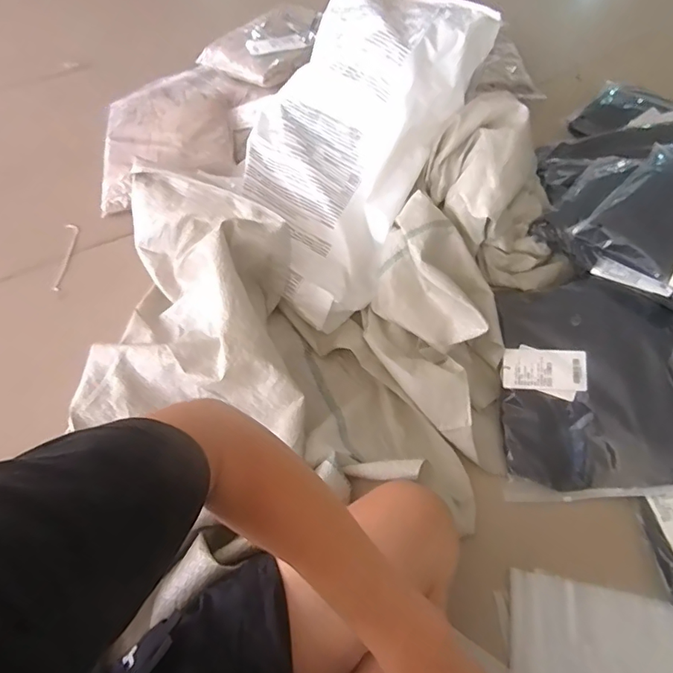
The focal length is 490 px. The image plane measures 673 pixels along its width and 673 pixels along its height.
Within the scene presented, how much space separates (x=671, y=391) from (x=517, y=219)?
368mm

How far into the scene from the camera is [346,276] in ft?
2.840

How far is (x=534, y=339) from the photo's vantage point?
2.525ft

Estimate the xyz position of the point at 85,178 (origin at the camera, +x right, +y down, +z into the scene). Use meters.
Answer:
(-0.559, -0.352, 1.127)

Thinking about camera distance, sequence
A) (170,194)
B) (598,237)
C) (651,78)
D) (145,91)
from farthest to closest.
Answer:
1. (651,78)
2. (145,91)
3. (170,194)
4. (598,237)

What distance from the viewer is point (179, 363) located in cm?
71.2

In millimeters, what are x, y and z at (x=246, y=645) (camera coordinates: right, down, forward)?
(-89, 306, 483)

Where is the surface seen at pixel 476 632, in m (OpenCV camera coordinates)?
(0.186, 0.391, 0.633)

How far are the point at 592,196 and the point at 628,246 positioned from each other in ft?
0.444

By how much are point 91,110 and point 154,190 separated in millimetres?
437

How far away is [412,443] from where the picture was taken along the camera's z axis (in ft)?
2.405

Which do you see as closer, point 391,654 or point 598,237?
point 391,654

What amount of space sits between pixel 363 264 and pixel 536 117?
939 mm

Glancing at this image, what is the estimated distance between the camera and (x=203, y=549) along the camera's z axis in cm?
57.6

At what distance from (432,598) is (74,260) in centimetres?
84.7

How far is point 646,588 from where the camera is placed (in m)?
0.626

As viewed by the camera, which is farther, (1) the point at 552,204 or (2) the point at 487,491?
(1) the point at 552,204

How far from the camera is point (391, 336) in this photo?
0.813 metres

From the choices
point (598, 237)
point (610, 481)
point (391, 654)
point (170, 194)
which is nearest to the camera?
point (391, 654)

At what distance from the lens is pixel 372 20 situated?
2.669 feet

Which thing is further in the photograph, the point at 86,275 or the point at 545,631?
the point at 86,275

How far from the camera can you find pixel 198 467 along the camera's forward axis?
0.351 m

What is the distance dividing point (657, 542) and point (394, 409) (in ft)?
1.322
